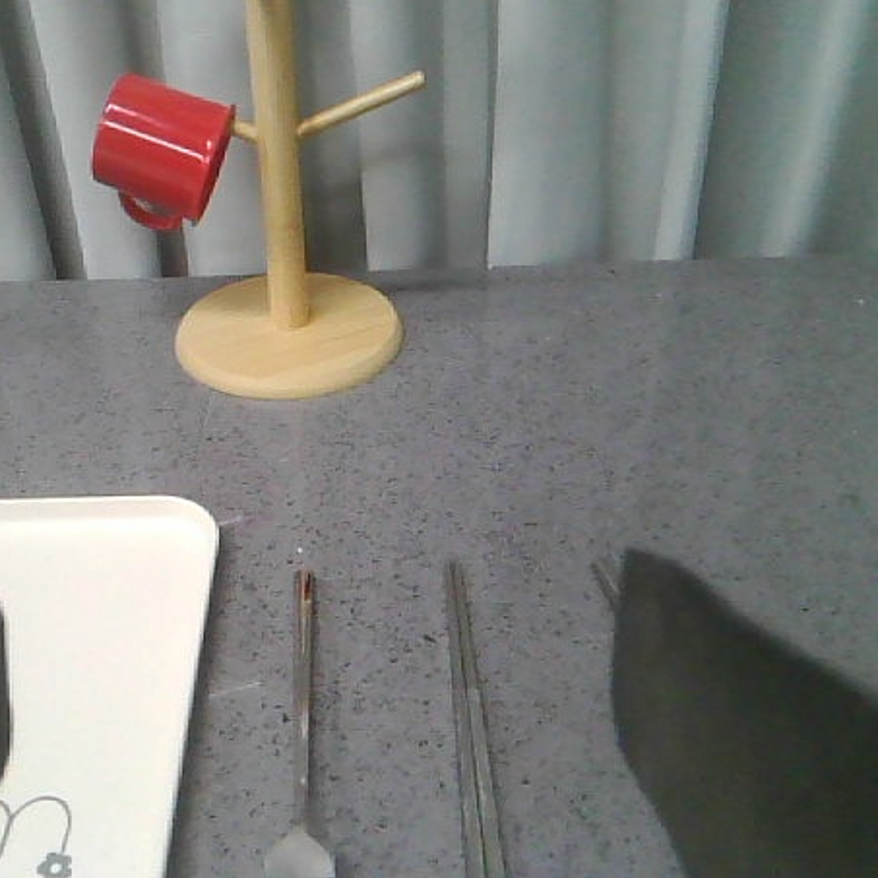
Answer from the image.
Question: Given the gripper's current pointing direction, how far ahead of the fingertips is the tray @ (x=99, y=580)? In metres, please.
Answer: Something like 0.292 metres.

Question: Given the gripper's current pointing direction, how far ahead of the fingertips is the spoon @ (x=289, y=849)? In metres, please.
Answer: Something like 0.160 metres.

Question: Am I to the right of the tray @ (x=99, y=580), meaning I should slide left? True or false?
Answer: true

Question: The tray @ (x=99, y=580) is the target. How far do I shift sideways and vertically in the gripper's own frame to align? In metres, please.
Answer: You'd move 0.099 metres to the left and 0.170 metres down.

